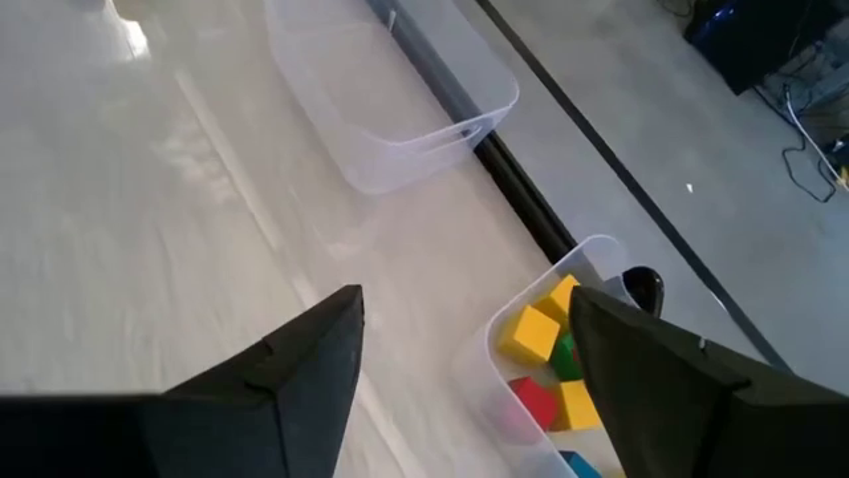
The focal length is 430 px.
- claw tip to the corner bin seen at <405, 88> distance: 34.2 cm
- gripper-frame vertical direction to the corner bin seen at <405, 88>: Up
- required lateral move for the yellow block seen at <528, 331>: Right
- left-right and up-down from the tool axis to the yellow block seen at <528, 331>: Right by 6.1 cm, down by 11.0 cm
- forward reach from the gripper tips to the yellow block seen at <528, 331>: 16.3 cm
